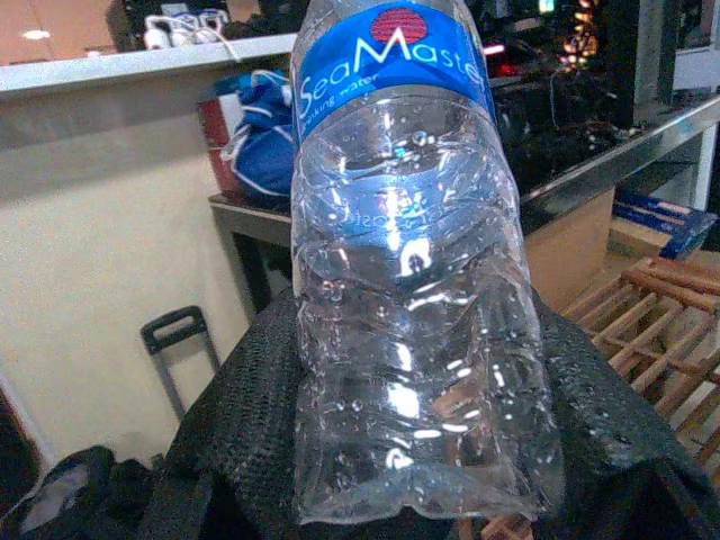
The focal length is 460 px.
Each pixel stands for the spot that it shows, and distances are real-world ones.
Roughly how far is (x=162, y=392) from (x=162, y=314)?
7.48 inches

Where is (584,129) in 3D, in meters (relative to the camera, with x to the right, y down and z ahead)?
(0.412, -0.257, 0.851)

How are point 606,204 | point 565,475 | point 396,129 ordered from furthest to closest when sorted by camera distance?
point 606,204, point 396,129, point 565,475

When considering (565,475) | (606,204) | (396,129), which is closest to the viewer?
(565,475)

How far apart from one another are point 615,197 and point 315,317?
112.0 cm

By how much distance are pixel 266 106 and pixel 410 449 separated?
891 millimetres

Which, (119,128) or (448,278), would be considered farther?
(119,128)

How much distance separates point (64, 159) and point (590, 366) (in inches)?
41.20

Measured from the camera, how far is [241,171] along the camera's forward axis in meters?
0.841

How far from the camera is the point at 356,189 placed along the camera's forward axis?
0.083 m

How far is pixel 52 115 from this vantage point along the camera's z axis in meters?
0.864

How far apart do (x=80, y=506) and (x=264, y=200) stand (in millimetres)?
631

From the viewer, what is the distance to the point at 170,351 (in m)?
1.055

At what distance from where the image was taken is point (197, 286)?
3.520 ft

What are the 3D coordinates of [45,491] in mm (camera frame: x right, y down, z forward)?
(-609, 428, 878)

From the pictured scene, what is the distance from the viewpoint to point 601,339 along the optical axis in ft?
2.138

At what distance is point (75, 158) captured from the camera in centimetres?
89.5

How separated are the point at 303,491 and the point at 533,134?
0.984m

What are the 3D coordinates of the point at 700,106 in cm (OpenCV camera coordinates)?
(73.1, -35.0, 99.0)

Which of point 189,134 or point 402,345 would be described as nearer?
point 402,345

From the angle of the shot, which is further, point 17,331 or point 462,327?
point 17,331

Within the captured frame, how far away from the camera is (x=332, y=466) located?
6.3cm

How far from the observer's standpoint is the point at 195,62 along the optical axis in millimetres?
806
